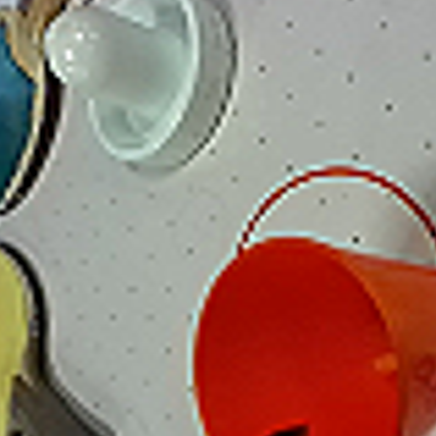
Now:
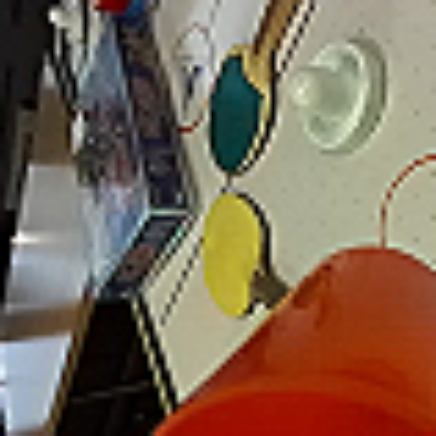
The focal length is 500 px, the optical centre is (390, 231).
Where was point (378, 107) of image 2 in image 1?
[222, 88]
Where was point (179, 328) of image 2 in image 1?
out of view
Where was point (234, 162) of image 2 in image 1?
out of view
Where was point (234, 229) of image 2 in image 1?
out of view
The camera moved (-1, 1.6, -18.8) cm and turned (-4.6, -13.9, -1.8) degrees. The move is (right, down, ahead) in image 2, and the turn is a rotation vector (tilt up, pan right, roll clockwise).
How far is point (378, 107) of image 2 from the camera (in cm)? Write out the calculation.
In image 1: (222, 88)
Lens distortion: small
Corrected for the turn = (222, 88) rotated by (4.6, 13.9, 1.8) degrees = (352, 48)
Parallax in y = 48 − 107 = -59 px
Pixels from centre = 48 − 231 = -183 px
Depth = (focal length × move down − pixels from centre × move ahead) ÷ parallax = (500 × 1.6 − (-183) × (-18.8)) ÷ (-59) = (800 − 3440.4) ÷ (-59) = -2640.4 ÷ (-59) = 44.8 cm
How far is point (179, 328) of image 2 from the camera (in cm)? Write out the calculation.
In image 1: out of view, so can't triangulate
Depth by eye ≈ 79.6 cm
